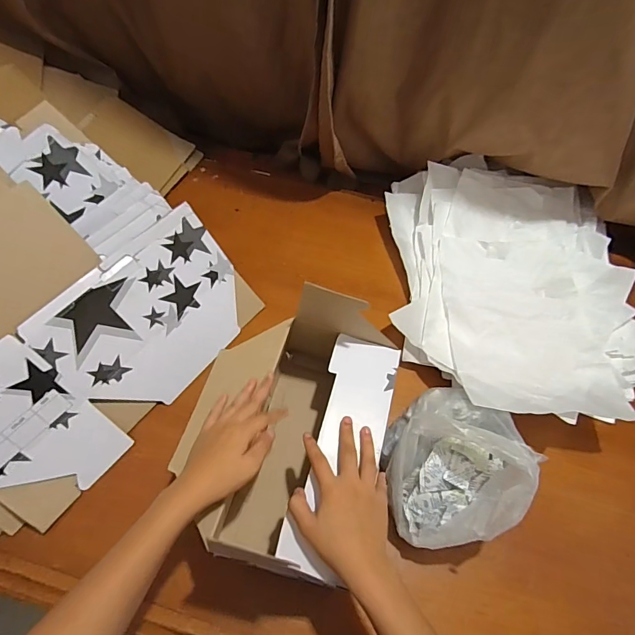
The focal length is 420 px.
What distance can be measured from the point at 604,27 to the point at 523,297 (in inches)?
14.15

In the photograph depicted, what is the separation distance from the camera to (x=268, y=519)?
0.513 metres

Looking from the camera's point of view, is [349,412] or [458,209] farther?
[458,209]

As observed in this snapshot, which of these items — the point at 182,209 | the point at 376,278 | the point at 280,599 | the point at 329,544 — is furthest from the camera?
the point at 376,278

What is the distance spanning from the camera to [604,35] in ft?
1.641

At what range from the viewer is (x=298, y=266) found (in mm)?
736

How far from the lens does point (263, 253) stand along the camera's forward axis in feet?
2.443

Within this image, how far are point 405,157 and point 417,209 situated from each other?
12.6 cm

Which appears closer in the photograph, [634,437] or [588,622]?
[588,622]

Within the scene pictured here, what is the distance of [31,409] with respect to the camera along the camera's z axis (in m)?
0.495

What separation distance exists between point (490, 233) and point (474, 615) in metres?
0.571

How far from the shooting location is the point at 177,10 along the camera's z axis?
28.04 inches

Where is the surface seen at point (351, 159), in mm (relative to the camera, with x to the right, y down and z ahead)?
(68, -316, 839)

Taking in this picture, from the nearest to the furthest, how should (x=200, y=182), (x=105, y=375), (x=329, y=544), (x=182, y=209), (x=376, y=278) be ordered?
(x=329, y=544)
(x=105, y=375)
(x=182, y=209)
(x=376, y=278)
(x=200, y=182)

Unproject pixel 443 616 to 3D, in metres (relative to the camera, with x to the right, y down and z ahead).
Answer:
(0.146, 0.346, 0.477)

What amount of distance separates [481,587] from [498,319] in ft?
1.216

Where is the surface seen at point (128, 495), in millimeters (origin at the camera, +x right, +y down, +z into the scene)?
(-253, 238, 548)

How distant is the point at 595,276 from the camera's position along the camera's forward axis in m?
0.695

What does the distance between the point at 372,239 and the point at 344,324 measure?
1.000ft

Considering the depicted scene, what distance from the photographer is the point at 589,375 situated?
58.5 centimetres

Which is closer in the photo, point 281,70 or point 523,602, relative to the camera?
point 523,602

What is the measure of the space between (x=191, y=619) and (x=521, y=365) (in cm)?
53.1

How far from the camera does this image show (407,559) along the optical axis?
50.0 cm
